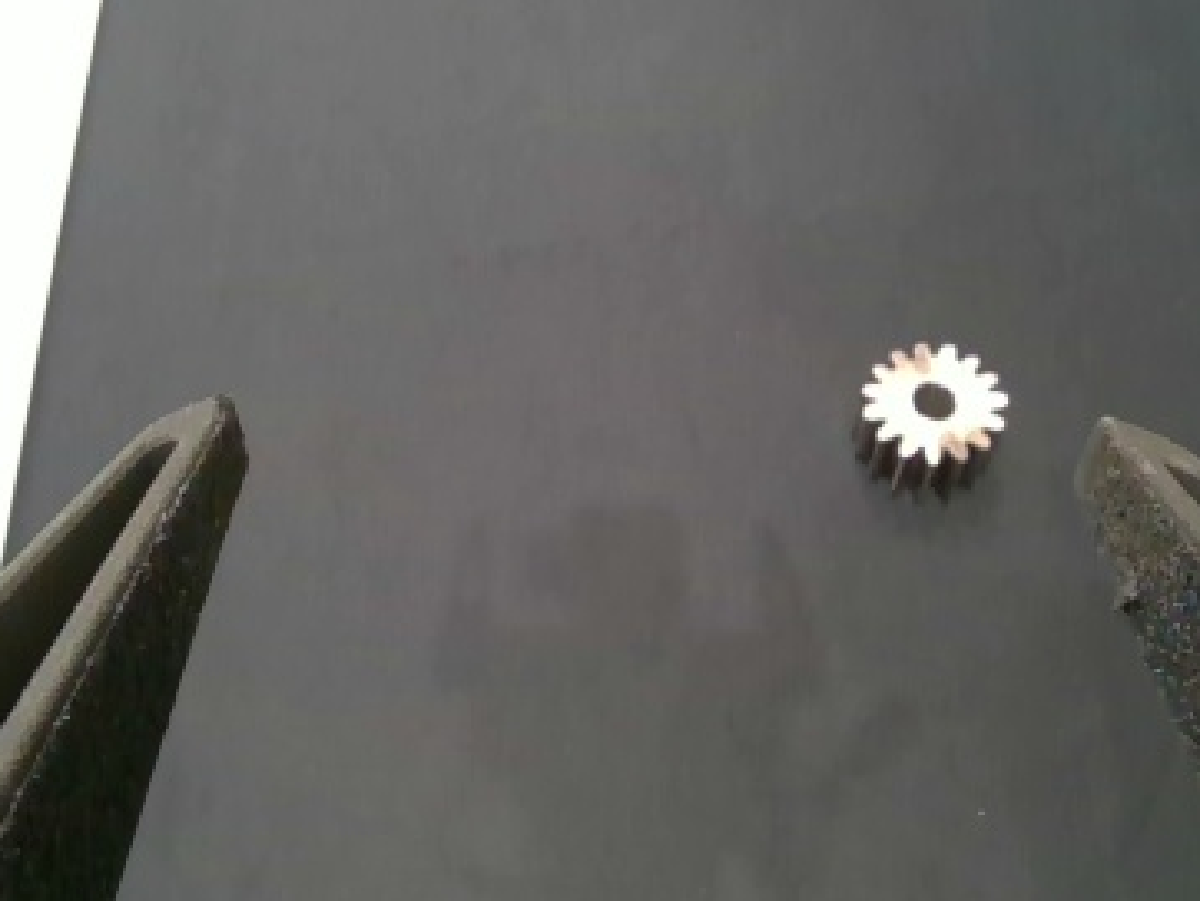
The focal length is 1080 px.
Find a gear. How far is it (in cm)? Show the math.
Position in the image: (929, 412)
Endpoints: (861, 414), (1003, 424)
Apparent size = sqrt((1003 - 861)**2 + (424 - 414)**2) = 142 px
Real size ~ 4.9 cm
Depth = focal length * real size / apparent size = 1080 * 4.9 / 142 = 37.3 cm
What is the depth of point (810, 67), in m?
0.515
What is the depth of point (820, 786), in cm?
35.8
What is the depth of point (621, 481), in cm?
41.9
